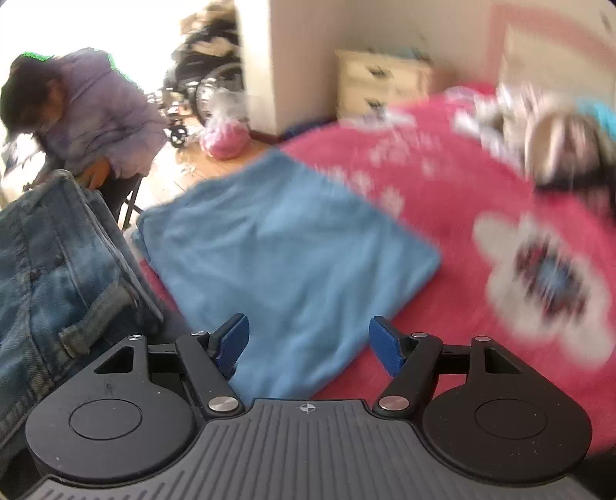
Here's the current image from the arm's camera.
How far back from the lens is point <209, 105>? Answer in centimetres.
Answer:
153.1 cm
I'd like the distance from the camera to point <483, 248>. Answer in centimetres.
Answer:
31.6 cm
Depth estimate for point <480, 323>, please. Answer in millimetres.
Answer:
247 mm
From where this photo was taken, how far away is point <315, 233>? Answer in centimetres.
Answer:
31.3 cm
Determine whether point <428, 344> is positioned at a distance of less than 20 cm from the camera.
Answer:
yes
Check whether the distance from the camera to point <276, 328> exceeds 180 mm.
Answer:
yes
